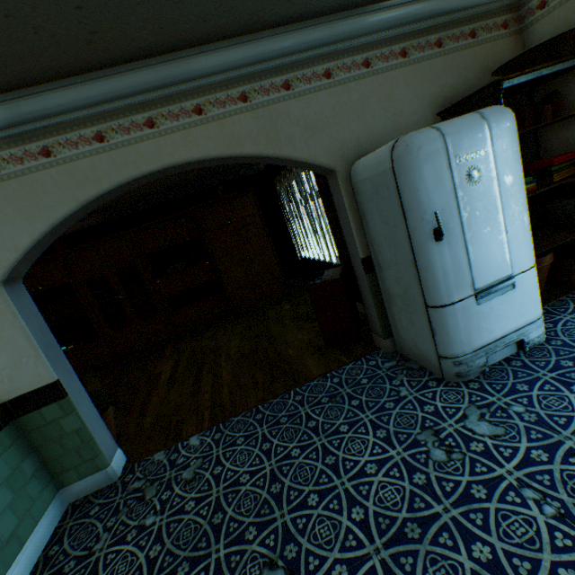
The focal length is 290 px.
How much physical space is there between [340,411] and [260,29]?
10.7 feet

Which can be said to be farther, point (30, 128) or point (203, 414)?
point (203, 414)

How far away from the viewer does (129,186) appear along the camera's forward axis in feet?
8.24

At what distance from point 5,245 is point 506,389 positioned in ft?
13.3

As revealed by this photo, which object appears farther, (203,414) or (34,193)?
(203,414)

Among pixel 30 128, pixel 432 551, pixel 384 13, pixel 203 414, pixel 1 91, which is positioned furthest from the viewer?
pixel 203 414

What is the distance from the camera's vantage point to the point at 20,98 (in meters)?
2.04

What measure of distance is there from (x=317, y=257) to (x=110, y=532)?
16.2 ft

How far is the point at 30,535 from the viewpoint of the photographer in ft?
7.27

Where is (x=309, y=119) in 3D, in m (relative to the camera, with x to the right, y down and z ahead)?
(0.20, -1.53, 2.63)

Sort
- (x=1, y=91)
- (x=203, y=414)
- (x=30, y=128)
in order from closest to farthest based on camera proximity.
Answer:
(x=1, y=91) → (x=30, y=128) → (x=203, y=414)

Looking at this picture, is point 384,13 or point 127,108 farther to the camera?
point 384,13

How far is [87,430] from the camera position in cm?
262

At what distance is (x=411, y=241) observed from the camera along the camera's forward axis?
2.25 meters

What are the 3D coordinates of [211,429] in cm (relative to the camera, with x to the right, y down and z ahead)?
(-79, 148, 298)

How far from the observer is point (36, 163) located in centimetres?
221

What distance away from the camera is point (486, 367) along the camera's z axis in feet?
8.07

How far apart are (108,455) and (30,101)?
9.94 ft

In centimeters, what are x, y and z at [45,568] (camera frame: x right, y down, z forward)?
(-177, 205, 210)

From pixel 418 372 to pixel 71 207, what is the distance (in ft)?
11.0

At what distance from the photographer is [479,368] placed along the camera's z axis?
2445 millimetres

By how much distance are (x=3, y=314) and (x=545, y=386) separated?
423 centimetres

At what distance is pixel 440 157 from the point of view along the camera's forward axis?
205 cm
